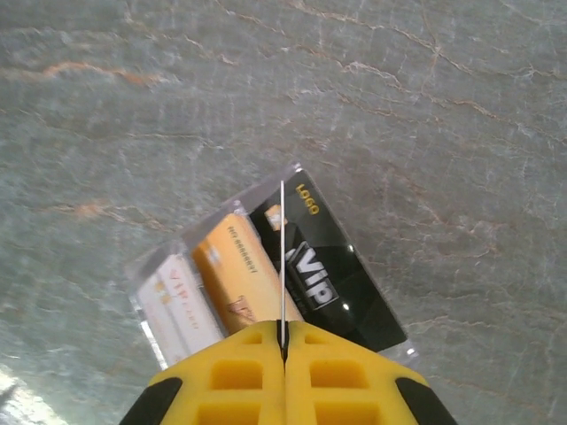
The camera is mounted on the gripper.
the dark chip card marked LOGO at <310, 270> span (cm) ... 2.9
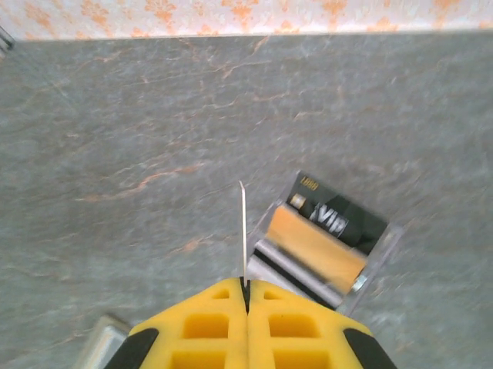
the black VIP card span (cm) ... 8.4
